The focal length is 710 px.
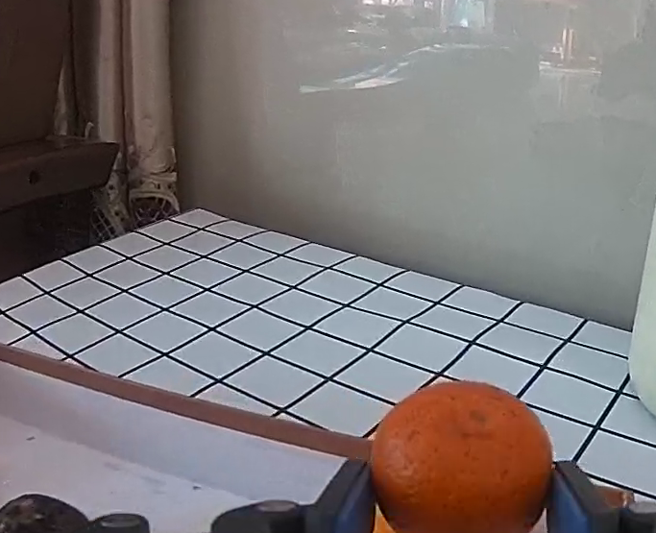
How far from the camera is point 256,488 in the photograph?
29.6 cm

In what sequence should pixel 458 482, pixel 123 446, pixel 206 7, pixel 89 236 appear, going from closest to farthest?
pixel 458 482 < pixel 123 446 < pixel 206 7 < pixel 89 236

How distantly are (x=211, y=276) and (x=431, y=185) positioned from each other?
183mm

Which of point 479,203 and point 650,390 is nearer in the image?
point 650,390

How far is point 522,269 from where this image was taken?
525 millimetres

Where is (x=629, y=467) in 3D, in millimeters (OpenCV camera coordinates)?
(144, 98, 317)

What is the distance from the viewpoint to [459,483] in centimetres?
13.0

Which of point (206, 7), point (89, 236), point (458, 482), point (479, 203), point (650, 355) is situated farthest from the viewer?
point (89, 236)

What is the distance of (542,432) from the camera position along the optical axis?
139 millimetres

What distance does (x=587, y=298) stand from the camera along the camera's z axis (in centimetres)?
49.6

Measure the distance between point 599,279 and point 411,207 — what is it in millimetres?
164

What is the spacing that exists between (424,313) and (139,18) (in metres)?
0.409

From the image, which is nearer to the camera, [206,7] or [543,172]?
[543,172]

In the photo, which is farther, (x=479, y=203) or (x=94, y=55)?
(x=94, y=55)

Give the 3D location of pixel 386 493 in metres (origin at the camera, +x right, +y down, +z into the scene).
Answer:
(0.011, 0.044, 0.136)

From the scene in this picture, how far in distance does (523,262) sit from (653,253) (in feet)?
0.587

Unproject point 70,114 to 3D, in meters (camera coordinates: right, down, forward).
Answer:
(-0.270, -0.156, 0.702)

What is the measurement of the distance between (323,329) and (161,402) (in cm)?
16.8

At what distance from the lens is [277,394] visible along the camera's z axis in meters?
0.389

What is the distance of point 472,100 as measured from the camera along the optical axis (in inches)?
20.34

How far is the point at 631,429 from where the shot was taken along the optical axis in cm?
34.5

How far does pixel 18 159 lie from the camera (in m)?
0.588

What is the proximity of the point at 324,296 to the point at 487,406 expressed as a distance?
0.360m
